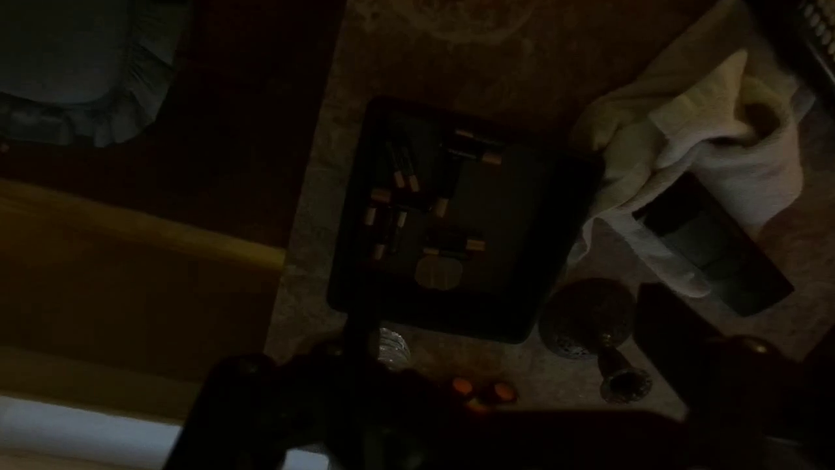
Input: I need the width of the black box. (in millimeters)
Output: 176 mm
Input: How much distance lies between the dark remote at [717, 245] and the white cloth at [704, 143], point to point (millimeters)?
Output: 99 mm
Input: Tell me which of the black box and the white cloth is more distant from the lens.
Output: The black box
